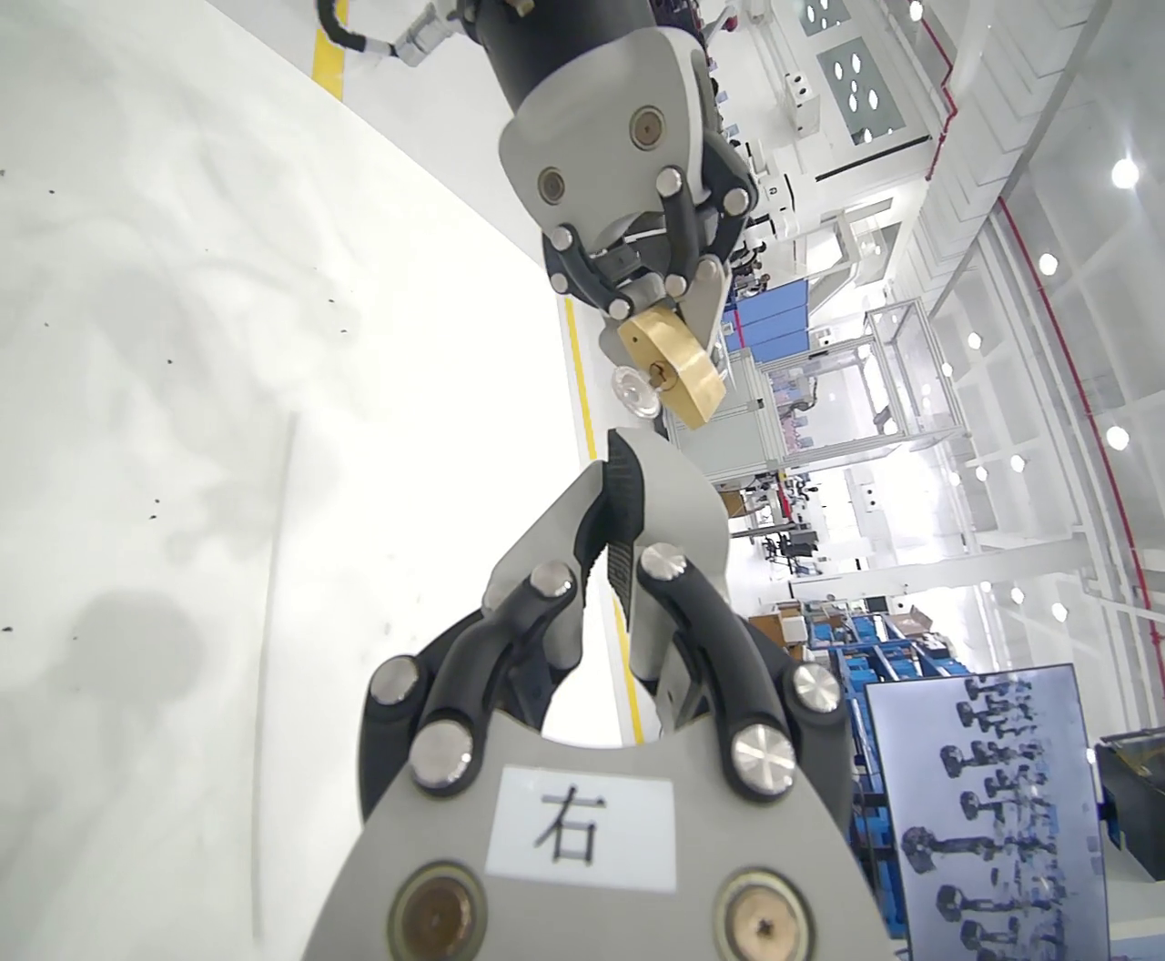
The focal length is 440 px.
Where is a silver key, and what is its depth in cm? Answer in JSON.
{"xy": [633, 391], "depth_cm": 16.0}
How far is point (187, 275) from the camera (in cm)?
23.5
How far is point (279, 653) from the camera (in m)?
0.236
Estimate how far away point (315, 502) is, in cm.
27.6
